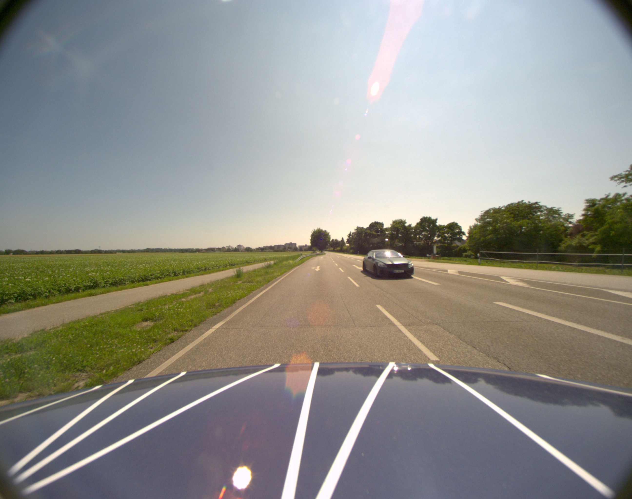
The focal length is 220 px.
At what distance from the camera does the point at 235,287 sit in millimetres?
10108

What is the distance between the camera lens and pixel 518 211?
5336 centimetres

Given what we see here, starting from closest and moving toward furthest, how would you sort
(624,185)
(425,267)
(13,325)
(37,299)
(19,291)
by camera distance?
(13,325)
(19,291)
(37,299)
(425,267)
(624,185)

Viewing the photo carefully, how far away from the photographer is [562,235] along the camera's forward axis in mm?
46463

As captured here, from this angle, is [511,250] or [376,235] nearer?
[511,250]

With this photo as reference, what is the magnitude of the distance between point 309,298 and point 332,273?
733 cm

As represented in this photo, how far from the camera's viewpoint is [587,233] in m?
39.5

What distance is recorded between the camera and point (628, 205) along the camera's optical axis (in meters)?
27.4

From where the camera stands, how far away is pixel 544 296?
691 centimetres

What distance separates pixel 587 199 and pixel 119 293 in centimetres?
5910

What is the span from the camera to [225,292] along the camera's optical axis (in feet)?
29.1

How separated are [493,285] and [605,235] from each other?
40.6 meters

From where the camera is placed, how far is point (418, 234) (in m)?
79.6

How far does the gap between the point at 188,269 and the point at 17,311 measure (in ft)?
36.4

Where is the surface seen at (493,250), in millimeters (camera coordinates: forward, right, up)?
(61278, 48561, 539)

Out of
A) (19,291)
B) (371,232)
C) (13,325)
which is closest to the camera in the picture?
(13,325)

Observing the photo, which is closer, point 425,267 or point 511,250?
point 425,267

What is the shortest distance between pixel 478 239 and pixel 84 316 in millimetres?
73221

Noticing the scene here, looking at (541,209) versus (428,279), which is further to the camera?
(541,209)

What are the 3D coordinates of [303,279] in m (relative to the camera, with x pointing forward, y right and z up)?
(12.58, -0.75, -1.54)

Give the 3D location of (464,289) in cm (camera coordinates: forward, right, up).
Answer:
(835, 554, -141)

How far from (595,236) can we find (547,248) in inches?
395

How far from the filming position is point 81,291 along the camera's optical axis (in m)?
9.87
